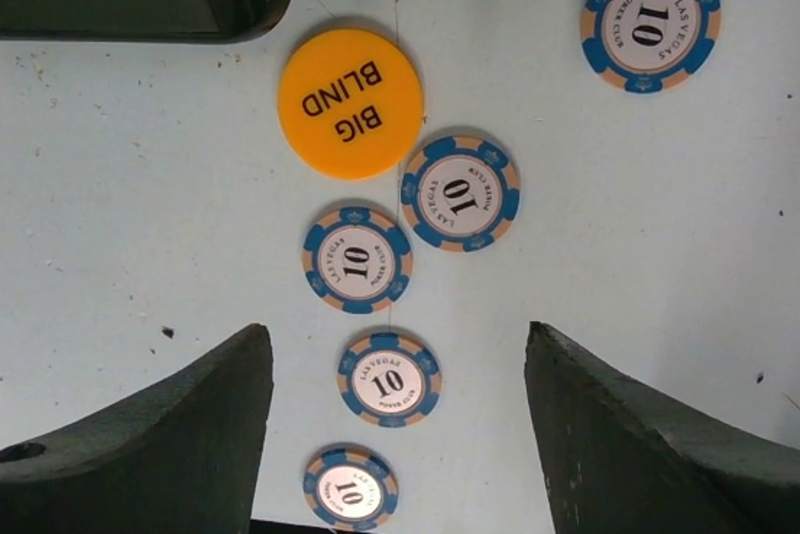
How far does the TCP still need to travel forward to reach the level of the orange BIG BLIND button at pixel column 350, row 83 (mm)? The orange BIG BLIND button at pixel column 350, row 83 is 93 mm ahead.
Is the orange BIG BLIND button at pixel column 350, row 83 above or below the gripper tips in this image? The orange BIG BLIND button at pixel column 350, row 83 appears above the gripper tips in the image.
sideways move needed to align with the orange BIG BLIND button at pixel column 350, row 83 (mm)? 16 mm left, more or less.
